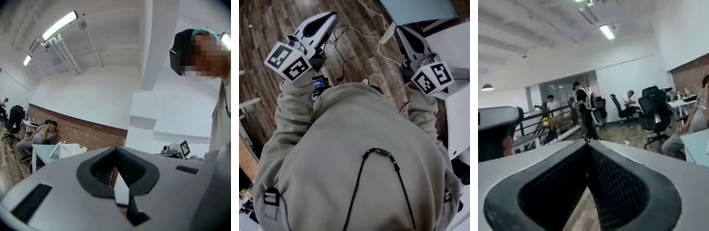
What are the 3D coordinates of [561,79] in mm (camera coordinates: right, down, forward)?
(-1132, -1239, 5529)

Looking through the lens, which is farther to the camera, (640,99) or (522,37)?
(522,37)

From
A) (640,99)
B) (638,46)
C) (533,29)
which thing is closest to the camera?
(640,99)

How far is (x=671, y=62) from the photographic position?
12.775 feet

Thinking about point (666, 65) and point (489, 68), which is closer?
point (666, 65)

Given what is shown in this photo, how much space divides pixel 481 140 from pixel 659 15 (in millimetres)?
4488

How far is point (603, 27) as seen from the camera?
12.058ft

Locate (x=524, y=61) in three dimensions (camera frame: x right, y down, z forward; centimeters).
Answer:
(-261.1, -191.7, 547.4)

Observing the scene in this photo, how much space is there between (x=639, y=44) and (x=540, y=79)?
3765 mm

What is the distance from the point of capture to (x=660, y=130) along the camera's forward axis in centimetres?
298.2

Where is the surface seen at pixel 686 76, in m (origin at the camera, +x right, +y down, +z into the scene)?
(2.144, -0.796, 3.380)

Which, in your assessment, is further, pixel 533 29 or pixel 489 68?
pixel 489 68

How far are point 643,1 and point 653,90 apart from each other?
2.227 meters

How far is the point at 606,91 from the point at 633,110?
1.164 meters

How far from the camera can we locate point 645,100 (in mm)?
2946

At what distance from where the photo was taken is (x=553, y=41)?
5333 mm

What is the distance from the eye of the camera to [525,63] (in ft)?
17.981

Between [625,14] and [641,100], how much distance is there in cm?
254.3

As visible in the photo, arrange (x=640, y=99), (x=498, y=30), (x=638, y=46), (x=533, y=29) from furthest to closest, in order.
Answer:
(x=638, y=46) → (x=533, y=29) → (x=498, y=30) → (x=640, y=99)

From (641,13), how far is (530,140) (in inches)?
166.00

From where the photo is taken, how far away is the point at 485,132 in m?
0.228

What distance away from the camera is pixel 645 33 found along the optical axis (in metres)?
4.976

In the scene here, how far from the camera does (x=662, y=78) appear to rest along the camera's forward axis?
17.146ft
